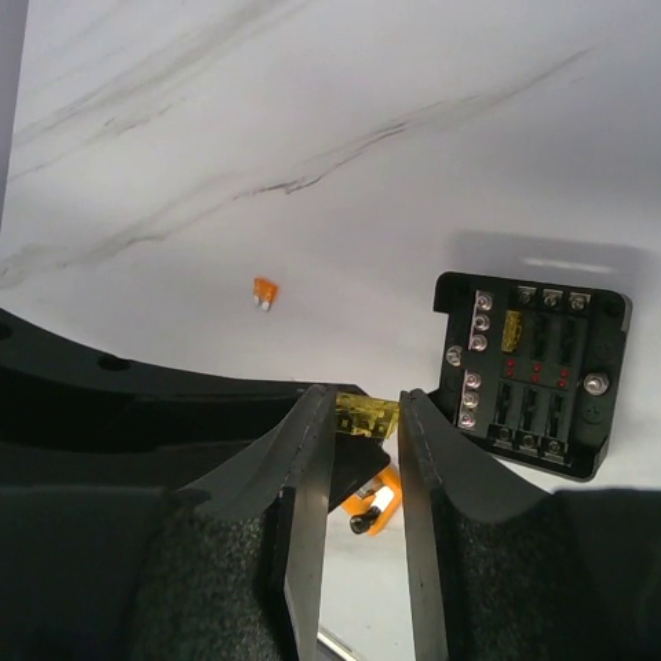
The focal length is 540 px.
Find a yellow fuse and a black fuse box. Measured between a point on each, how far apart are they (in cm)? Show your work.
Yellow fuse: at (362, 416), depth ~ 14.1 cm
Black fuse box: at (533, 350), depth ~ 25.2 cm
Difference in the image plane ~ 7.8 cm
Depth difference = 25.2 - 14.1 = 11.1 cm
Straight-line distance = sqrt(difference in the image plane**2 + depth difference**2) = sqrt(7.8**2 + 11.1**2) = 13.6 cm
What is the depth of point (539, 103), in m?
0.27
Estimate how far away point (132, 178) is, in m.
0.45
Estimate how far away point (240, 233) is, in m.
0.38
